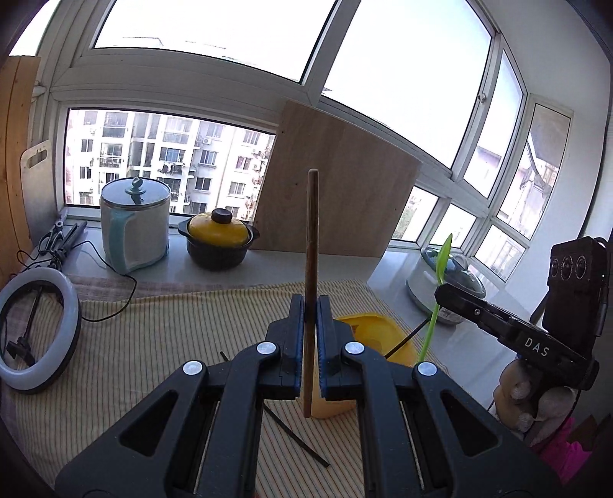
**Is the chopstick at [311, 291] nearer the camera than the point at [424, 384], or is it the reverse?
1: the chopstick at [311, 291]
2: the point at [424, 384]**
2

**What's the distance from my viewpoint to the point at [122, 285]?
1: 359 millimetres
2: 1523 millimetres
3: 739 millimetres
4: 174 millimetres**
1

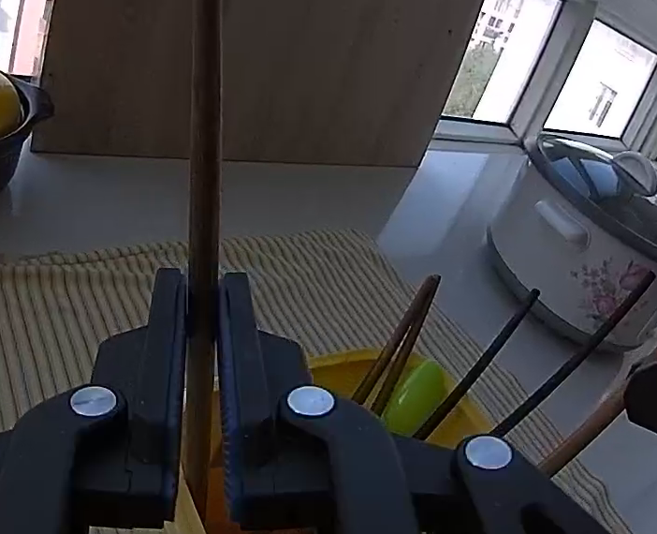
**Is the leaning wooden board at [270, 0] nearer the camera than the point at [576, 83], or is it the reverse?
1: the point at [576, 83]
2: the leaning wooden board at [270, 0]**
2

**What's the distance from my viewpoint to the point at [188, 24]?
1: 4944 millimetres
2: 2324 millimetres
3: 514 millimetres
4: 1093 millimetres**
3

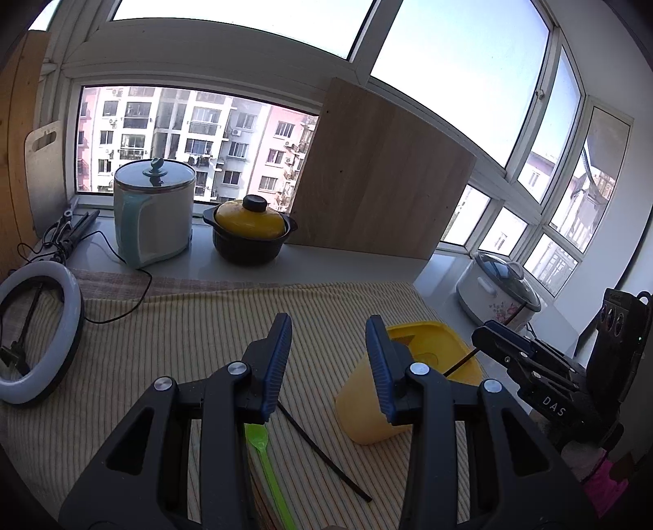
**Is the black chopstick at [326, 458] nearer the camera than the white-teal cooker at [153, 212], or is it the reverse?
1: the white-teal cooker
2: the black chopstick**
2

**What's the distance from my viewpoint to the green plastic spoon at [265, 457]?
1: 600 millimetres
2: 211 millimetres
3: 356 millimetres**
2

